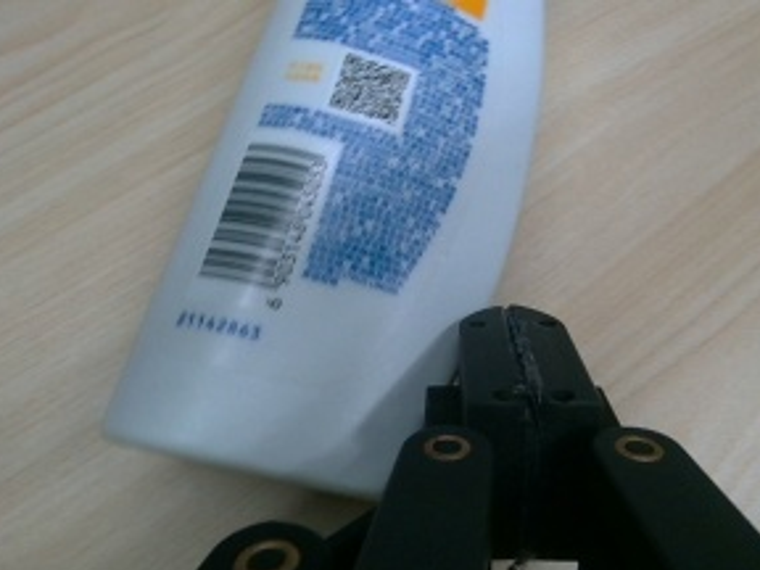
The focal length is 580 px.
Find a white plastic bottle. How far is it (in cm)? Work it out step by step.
Pixel: (341, 252)
Opposite edges: (207, 171), (491, 285)
Size in pixels = √((491 − 207)² + (285 − 171)²) = 306 px
Physical size ≈ 5.8 cm
Depth = focal length × physical size / size in pixels = 580 × 5.8 / 306 = 11.0 cm
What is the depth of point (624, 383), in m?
0.131
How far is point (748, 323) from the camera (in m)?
0.138
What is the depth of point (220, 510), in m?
0.117
